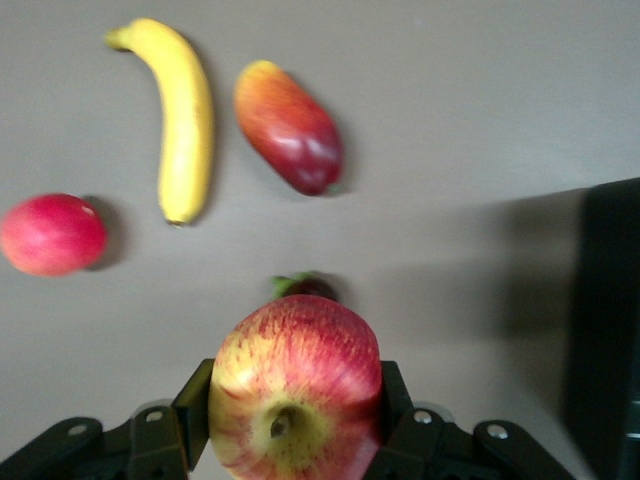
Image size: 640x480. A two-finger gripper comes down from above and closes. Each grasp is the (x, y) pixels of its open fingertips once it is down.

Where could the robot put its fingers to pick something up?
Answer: [[255, 166], [327, 95]]

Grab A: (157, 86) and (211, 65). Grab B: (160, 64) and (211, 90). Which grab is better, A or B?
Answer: A

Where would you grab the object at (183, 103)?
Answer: [[162, 112], [227, 93]]

